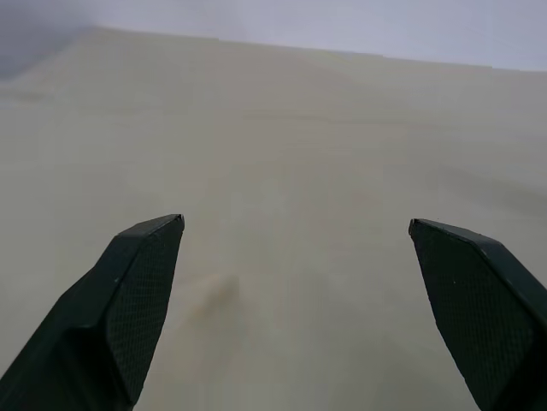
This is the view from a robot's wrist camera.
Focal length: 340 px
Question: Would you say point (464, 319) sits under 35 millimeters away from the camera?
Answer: no

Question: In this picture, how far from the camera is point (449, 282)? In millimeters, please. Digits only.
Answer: 80

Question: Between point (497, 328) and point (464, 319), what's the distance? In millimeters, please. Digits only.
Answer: 10

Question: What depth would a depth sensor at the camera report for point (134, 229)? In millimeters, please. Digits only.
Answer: 78

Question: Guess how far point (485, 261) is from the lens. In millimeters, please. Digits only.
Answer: 69

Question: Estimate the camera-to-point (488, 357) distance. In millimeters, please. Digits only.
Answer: 66

